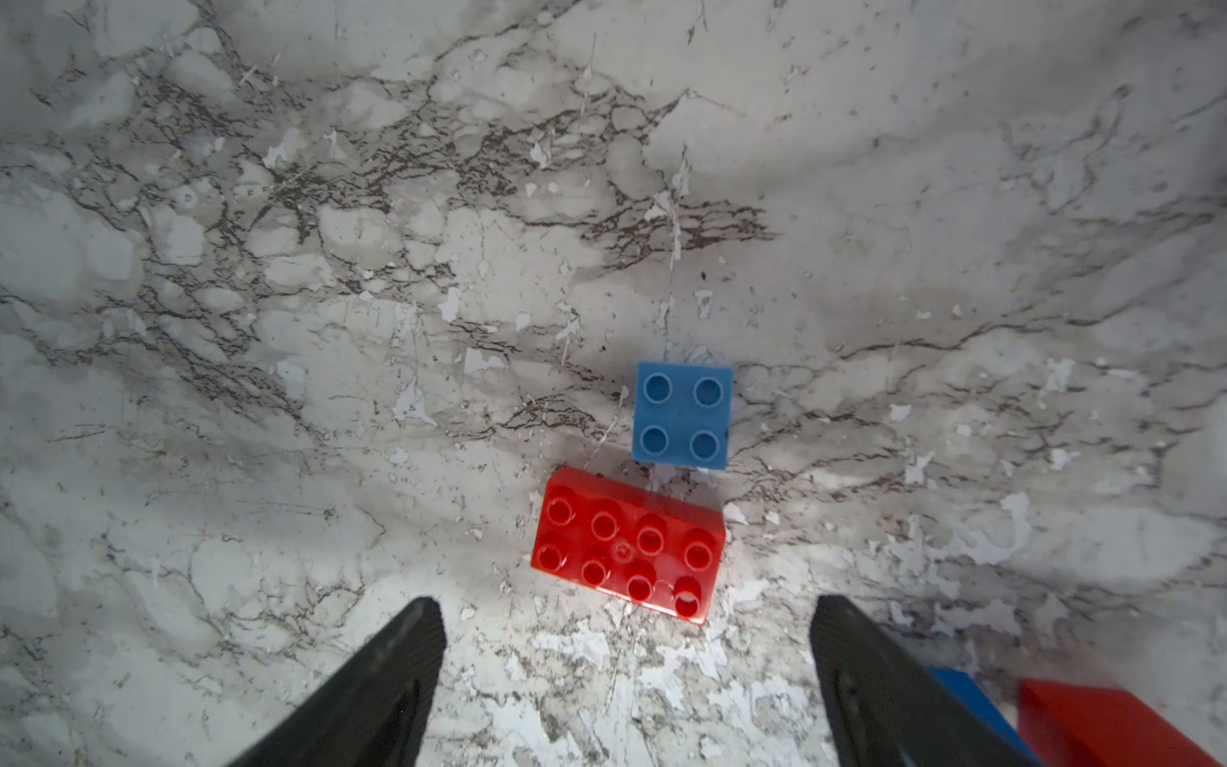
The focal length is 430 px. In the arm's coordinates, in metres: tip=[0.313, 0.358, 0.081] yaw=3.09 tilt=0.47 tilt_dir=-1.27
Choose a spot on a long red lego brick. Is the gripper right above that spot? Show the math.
Long red lego brick: at (636, 544)
Where the gripper would land: (644, 541)
Gap right in the image ≈ -0.003 m
Gap up in the image ≈ -0.003 m
Image right, in the arm's axes = (cos(yaw), sin(yaw)) = (cos(3.09), sin(3.09)) = (-0.999, 0.052)
Image up, in the arm's axes = (-sin(yaw), cos(yaw)) = (-0.052, -0.999)
Move = gap right × image right + gap up × image up = -0.003 × (-0.999, 0.052) + (-0.003) × (-0.052, -0.999) = (0.003, 0.003) m
Goal = tip + move = (0.313, 0.358) + (0.003, 0.003) = (0.316, 0.361) m
Length of the move = √(0.003² + 0.003²) = 0.004 m
Lined up (within 0.02 m)? 0.004 < 0.02, so yes
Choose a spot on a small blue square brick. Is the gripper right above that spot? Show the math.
Small blue square brick: at (684, 395)
Where the gripper would land: (644, 541)
Gap right in the image ≈ 0.013 m
Gap up in the image ≈ 0.045 m
Image right, in the arm's axes = (cos(yaw), sin(yaw)) = (cos(3.09), sin(3.09)) = (-0.999, 0.052)
Image up, in the arm's axes = (-sin(yaw), cos(yaw)) = (-0.052, -0.999)
Move = gap right × image right + gap up × image up = 0.013 × (-0.999, 0.052) + 0.045 × (-0.052, -0.999) = (-0.015, -0.044) m
Goal = tip + move = (0.313, 0.358) + (-0.015, -0.044) = (0.298, 0.314) m
Length of the move = √((-0.015)² + (-0.044)²) = 0.046 m
Lined up (within 0.02 m)? 0.046 ≥ 0.02, so no
